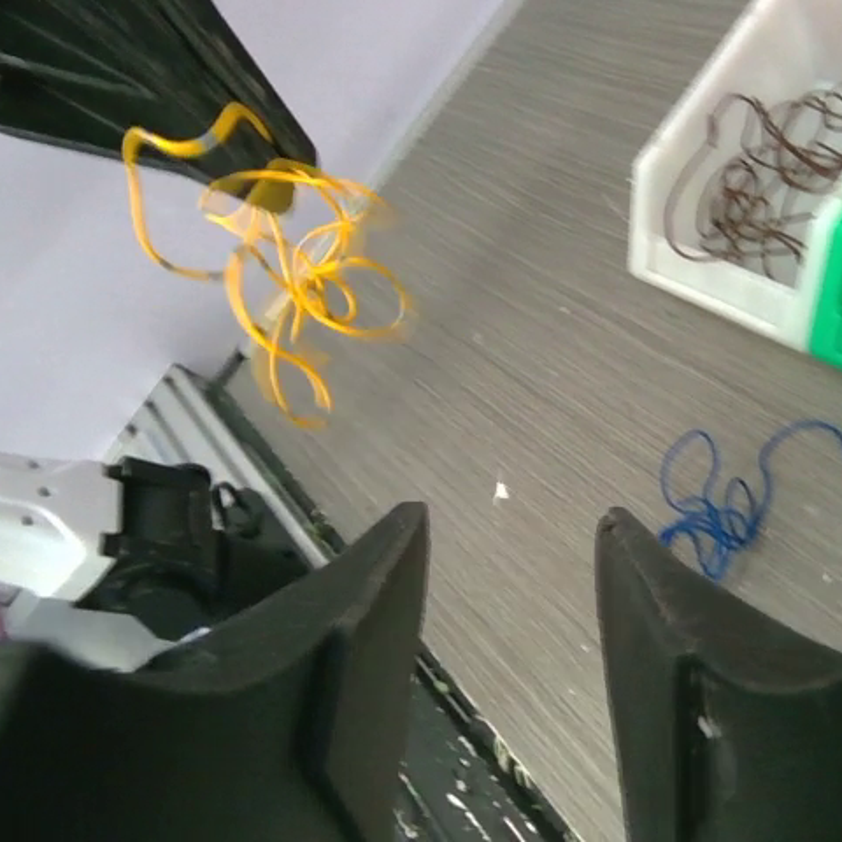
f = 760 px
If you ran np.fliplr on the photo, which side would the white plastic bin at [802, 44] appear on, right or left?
left
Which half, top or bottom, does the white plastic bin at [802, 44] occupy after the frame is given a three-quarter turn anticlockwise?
bottom
